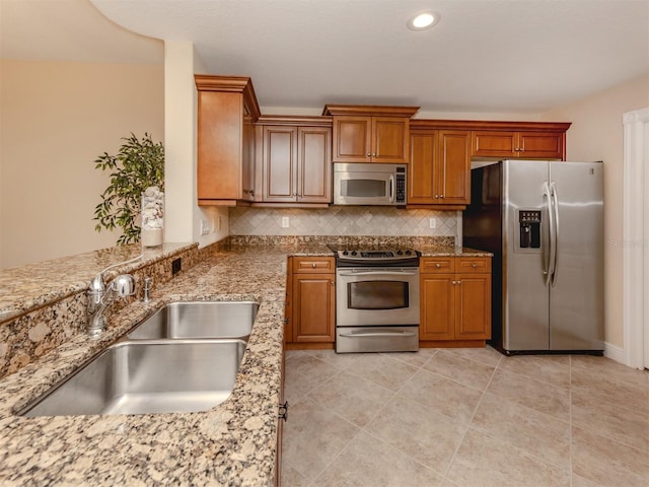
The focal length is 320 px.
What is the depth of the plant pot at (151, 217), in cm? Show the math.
Endpoints: (152, 186), (152, 247)
True size ≈ 36.1 cm
Apparent size = 247 − 186 = 61 px
Depth = focal length × true size ÷ apparent size = 320 × 36.1 ÷ 61 = 189.4 cm
